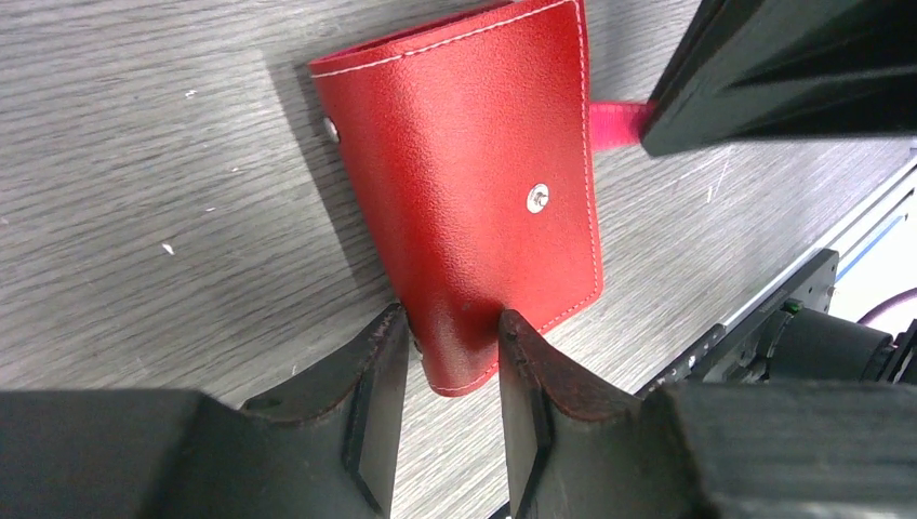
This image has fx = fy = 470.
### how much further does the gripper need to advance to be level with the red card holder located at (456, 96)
I'd say 2.1 cm.

